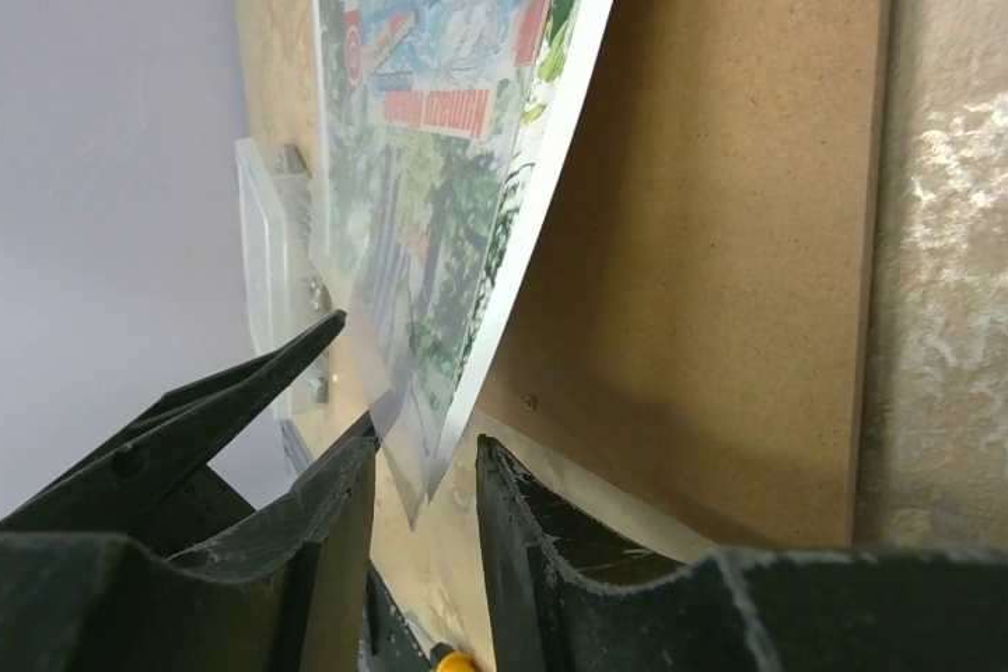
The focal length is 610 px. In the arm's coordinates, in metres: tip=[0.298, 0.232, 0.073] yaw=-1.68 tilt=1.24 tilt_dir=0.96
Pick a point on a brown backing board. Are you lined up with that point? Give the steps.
Brown backing board: pixel (679, 350)
Where the gripper would land if it went straight down: (451, 446)
Offset right in the picture: about 0.024 m
Offset up in the picture: about 0.028 m
Picture right, in the arm's axes = (cos(yaw), sin(yaw)) = (cos(-1.68), sin(-1.68)) = (-0.109, -0.994)
Picture up, in the arm's axes = (-sin(yaw), cos(yaw)) = (0.994, -0.109)
Move = offset right * picture right + offset up * picture up = 0.024 * (-0.109, -0.994) + 0.028 * (0.994, -0.109) = (0.025, -0.027) m
Target = tip + move = (0.298, 0.232) + (0.025, -0.027) = (0.323, 0.205) m
Length of the move = sqrt(0.025^2 + (-0.027)^2) = 0.037 m
Lined up (within 0.02 m)? 0.037 >= 0.02, so no
